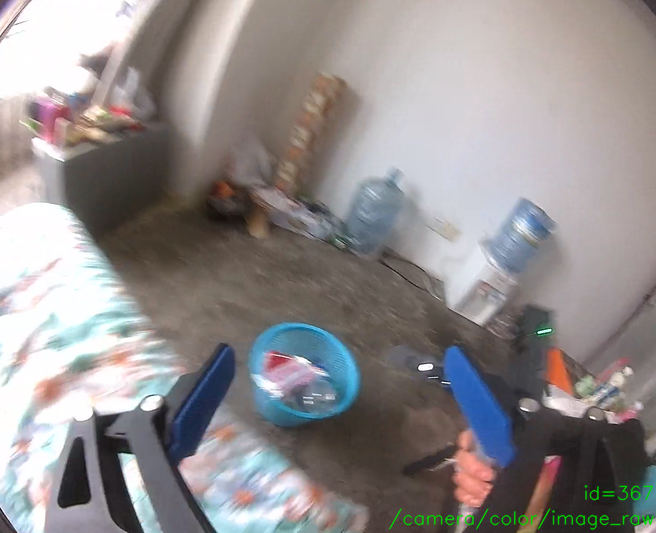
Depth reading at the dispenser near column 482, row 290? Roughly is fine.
4 feet.
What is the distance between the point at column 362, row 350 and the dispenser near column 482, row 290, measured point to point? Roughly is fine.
3 feet.
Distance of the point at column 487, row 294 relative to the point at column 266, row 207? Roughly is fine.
4 feet.
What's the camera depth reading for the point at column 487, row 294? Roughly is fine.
4 feet.
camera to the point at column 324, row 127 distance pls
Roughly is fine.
4 feet.
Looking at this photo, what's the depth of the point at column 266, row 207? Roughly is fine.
4 feet.
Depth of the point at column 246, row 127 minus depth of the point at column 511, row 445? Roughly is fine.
4 feet.
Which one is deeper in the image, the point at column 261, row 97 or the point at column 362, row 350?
The point at column 261, row 97.
